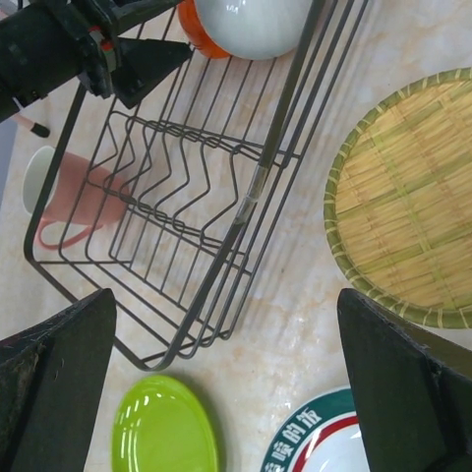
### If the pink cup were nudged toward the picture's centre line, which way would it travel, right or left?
right

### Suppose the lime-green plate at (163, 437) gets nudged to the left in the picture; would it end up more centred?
no

